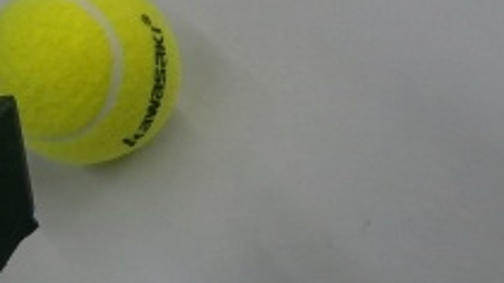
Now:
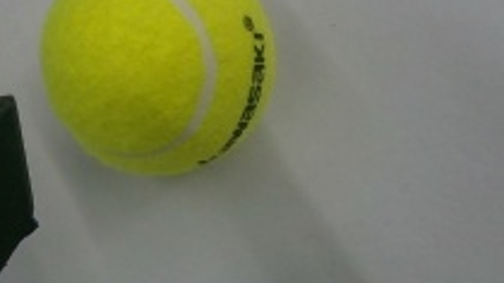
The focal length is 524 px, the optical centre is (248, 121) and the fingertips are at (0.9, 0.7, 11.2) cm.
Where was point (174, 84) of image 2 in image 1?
[88, 66]
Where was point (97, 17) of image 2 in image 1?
[22, 25]
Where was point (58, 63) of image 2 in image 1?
out of view
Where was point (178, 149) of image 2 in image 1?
[102, 125]
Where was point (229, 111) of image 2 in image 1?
[139, 88]
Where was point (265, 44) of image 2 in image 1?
[164, 37]
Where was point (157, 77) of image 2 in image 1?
[74, 62]
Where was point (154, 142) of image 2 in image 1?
[80, 119]
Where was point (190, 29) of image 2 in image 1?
[96, 24]
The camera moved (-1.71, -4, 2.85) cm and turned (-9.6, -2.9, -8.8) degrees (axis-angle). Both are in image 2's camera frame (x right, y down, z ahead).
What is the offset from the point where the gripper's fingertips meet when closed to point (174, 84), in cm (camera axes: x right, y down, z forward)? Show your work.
Match in image 1: (88, 66)
Lens distortion: small
Without the rotation = (88, 66) rotated by (9.6, 2.9, 8.8) degrees = (129, -46)
Disparity in y = -46 - 84 = -130 px
Pixels from centre = -46 - 121 = -167 px
Depth = (focal length * move down - pixels from centre * move ahead) / disparity = (524 * (-4) - (-167) * 2.85) / (-130) = (-2096 - (-475.95)) / (-130) = -1620.05 / (-130) = 12.5 cm
Right of the camera = (x - centre x) * depth / focal length = (174 - 248) * 12.5 / 524 = -1.8 cm
Down from the camera = (y - centre y) * depth / focal length = (84 - 121) * 12.5 / 524 = -0.9 cm
Offset = (right, down, depth) - fingertips = (-1.8, -0.9, 12.5) - (0.9, 0.7, 11.2) = (-2.7, -1.6, 1.3) cm
Between the fingers? no
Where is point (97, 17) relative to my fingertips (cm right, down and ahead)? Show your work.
Match in image 1: (22, 25)
Lens distortion: small
Without the rotation = (22, 25) rotated by (9.6, 2.9, 8.8) degrees = (67, -100)
Disparity in y = -100 - 17 = -117 px
Pixels from centre = -100 - 121 = -221 px
Depth = (focal length * move down - pixels from centre * move ahead) / disparity = (524 * (-4) - (-221) * 2.85) / (-117) = (-2096 - (-629.85)) / (-117) = -1466.15 / (-117) = 12.5 cm
Right of the camera = (x - centre x) * depth / focal length = (97 - 248) * 12.5 / 524 = -3.6 cm
Down from the camera = (y - centre y) * depth / focal length = (17 - 121) * 12.5 / 524 = -2.5 cm
Offset = (right, down, depth) - fingertips = (-3.6, -2.5, 12.5) - (0.9, 0.7, 11.2) = (-4.5, -3.2, 1.3) cm
Between the fingers? no
